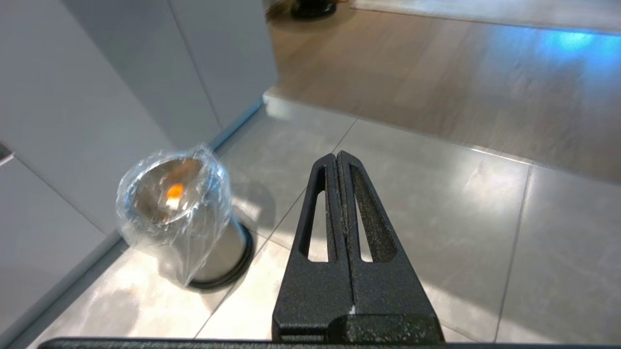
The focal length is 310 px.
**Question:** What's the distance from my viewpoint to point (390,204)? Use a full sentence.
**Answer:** Along the camera's viewing axis, point (390,204) is 92.1 cm out.

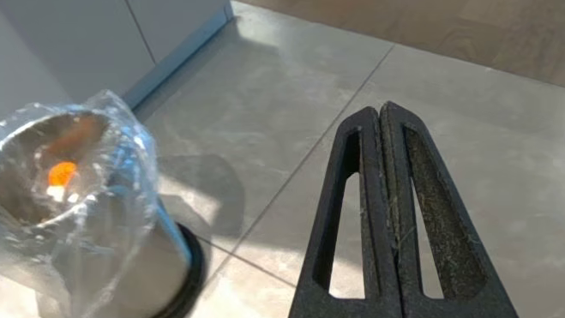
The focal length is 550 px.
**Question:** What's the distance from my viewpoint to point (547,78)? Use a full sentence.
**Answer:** Along the camera's viewing axis, point (547,78) is 102.9 cm out.

